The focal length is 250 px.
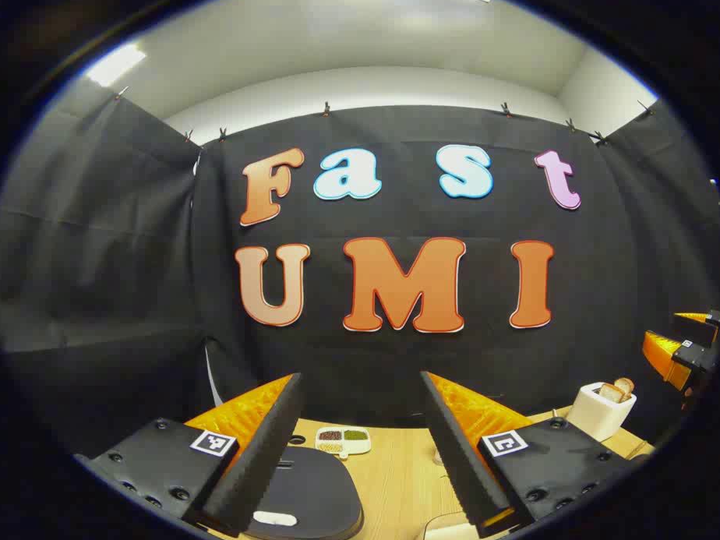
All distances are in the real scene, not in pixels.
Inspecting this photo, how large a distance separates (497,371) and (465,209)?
54.7 centimetres

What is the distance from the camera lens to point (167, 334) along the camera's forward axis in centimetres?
73.6

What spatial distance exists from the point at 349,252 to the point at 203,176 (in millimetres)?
945

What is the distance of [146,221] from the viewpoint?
0.705 m

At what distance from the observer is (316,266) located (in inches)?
32.13

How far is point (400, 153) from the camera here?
771 mm

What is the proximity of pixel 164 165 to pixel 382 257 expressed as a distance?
1094mm

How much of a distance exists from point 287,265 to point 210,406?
89.2 centimetres

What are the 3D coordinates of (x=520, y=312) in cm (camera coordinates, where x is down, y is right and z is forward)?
(13.1, 44.8, 57.9)

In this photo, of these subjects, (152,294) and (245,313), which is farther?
(245,313)

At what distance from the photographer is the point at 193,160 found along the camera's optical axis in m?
0.997

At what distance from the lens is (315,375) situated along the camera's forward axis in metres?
0.789

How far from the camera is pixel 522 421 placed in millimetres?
76

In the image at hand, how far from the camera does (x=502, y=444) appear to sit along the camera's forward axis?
0.059 metres

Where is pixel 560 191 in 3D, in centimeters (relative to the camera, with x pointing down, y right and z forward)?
(-29.9, 65.7, 57.9)

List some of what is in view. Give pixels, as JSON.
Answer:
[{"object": "wooden table", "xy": [396, 476]}]

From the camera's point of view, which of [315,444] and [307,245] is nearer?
[315,444]
